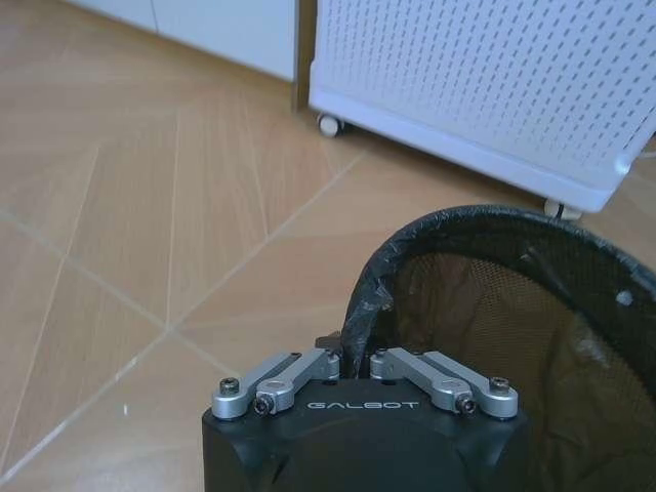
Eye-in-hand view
Question: Tell me the distance between the camera and the surface at 142,269. (Unit: m) Answer in a sentence.
Answer: The distance between the lens and the surface at 142,269 is 0.560 meters.

Question: Tell me the distance between the camera and the surface at 287,81. (Unit: m) Answer in a sentence.
Answer: The distance between the lens and the surface at 287,81 is 0.926 meters.

Question: Tell me the distance between the camera and the surface at 252,260. (Unit: m) Answer in a sentence.
Answer: The distance between the lens and the surface at 252,260 is 0.589 meters.

Question: Tell me the distance between the camera and the surface at 338,295. (Unit: m) Answer in a sentence.
Answer: The distance between the lens and the surface at 338,295 is 0.559 meters.

